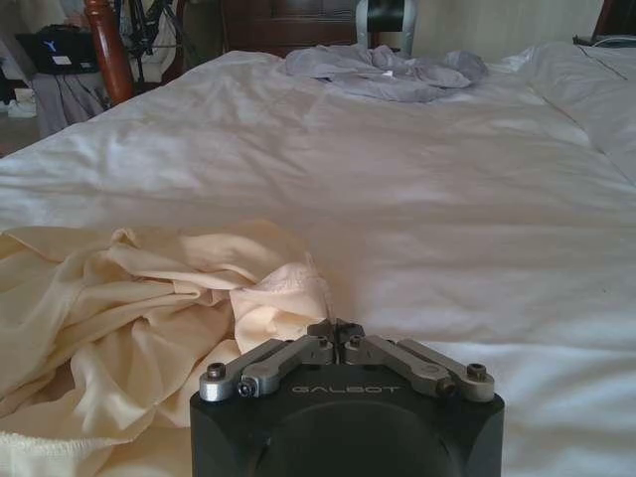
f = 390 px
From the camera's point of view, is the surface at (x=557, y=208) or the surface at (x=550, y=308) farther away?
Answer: surface at (x=557, y=208)
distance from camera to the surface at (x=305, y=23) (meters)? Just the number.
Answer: 2.767
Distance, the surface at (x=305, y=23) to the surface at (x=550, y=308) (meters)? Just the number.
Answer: 2.930
